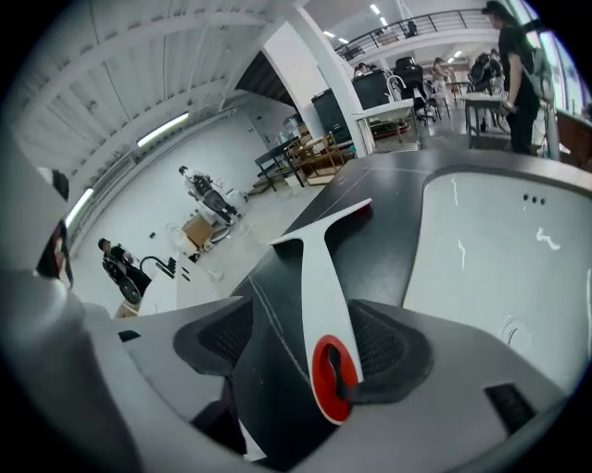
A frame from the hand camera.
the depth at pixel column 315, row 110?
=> That's 203.2 cm.
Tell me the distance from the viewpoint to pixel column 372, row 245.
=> 14.2 cm, roughly.
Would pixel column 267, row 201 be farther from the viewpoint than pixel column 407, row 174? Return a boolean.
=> true
